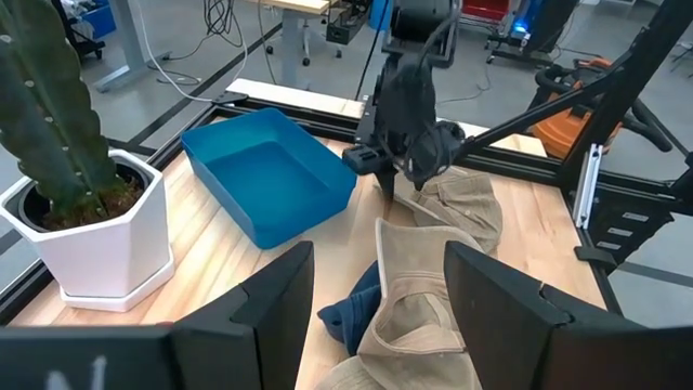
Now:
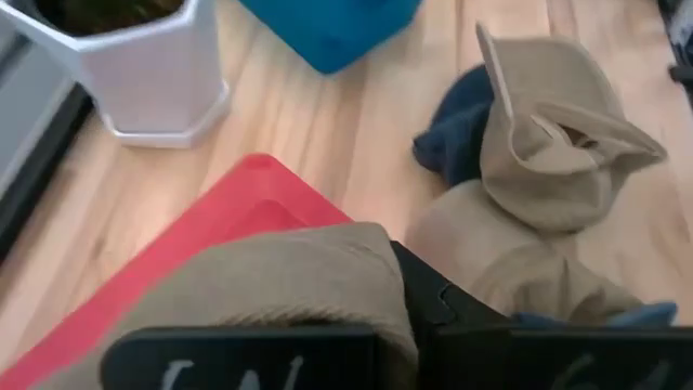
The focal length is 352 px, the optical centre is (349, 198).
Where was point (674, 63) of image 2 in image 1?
[578, 243]
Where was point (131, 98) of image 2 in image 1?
[79, 271]
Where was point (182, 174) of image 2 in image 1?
hidden
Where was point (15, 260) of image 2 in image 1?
out of view
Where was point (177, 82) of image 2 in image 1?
[118, 260]
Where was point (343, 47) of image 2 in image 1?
[275, 230]
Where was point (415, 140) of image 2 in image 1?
[318, 313]
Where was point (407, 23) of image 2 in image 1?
[340, 211]
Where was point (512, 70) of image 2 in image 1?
[413, 253]
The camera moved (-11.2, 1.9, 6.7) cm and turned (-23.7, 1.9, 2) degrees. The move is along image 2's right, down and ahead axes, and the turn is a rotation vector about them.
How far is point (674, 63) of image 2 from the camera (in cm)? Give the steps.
Same point in image 1: (578, 243)
Lens distortion: small
With the camera's turn undone = (578, 243) rotated by (23.7, -1.9, -2) degrees = (569, 87)
Disparity in x = 569 - 674 = -105 px
Pixels from centre = 569 - 349 = 220 px
Depth = (focal length * move right - pixels from centre * move ahead) / disparity = (352 * (-11.2) - 220 * 6.7) / (-105) = (-3942.4 - 1474) / (-105) = -5416.4 / (-105) = 51.6 cm
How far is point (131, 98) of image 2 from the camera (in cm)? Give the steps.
Same point in image 1: (79, 271)
Lens distortion: small
With the camera's turn undone = (79, 271) rotated by (23.7, -1.9, -2) degrees = (62, 133)
Disparity in x = 62 - 131 = -69 px
Pixels from centre = 62 - 349 = -287 px
Depth = (focal length * move right - pixels from centre * move ahead) / disparity = (352 * (-11.2) - (-287) * 6.7) / (-69) = (-3942.4 - (-1922.9)) / (-69) = -2019.5 / (-69) = 29.3 cm
